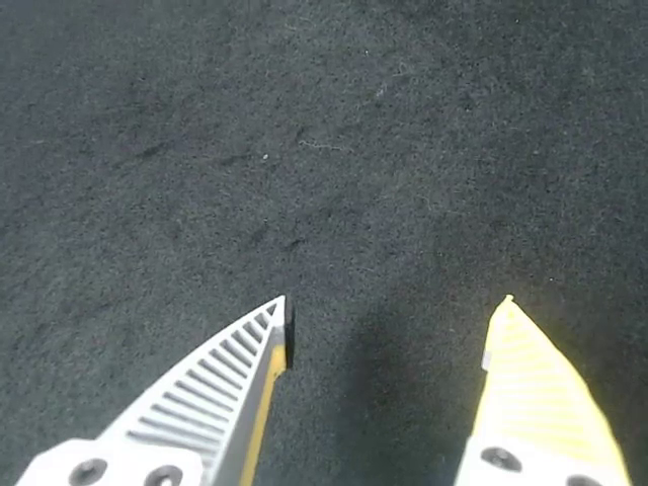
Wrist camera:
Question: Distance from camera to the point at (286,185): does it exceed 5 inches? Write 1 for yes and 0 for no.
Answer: 1

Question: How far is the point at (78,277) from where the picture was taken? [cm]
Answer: about 17.0 centimetres

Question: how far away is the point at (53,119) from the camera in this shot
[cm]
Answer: about 18.8 centimetres

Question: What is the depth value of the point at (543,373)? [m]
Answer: about 0.099 metres

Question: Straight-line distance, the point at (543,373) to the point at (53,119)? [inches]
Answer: about 7.6 inches

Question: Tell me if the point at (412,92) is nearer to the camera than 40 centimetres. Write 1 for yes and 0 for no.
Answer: 1

